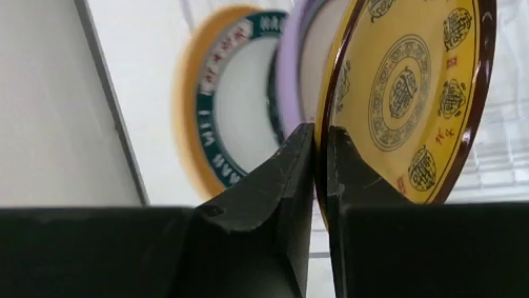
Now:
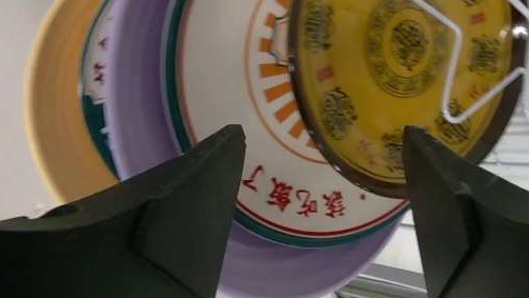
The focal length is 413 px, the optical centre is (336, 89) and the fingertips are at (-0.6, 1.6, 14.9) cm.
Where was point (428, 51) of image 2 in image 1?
[414, 99]
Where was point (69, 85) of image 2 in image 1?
[195, 81]
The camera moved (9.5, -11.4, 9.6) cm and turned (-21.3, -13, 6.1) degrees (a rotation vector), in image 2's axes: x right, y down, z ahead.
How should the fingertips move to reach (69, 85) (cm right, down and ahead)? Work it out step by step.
Same point in image 1: (195, 81)
Lens distortion: small
Without the rotation = (195, 81) rotated by (21.3, 13, -6.1) degrees = (280, -66)
Disparity in x = 280 − 69 = 211 px
Pixels from centre = 280 − 336 = -56 px
Depth = (focal length × move right − pixels from centre × move ahead) ÷ disparity = (413 × 9.5 − (-56) × 9.6) ÷ 211 = (3923.5 − (-537.6)) ÷ 211 = 4461.1 ÷ 211 = 21.1 cm
Right of the camera ≈ -13.8 cm
Down from the camera ≈ -0.2 cm
From the fingertips = (right, down, depth) − fingertips = (-13.8, -0.2, 21.1) − (-0.6, 1.6, 14.9) = (-13.2, -1.8, 6.2) cm
Between the fingers? no
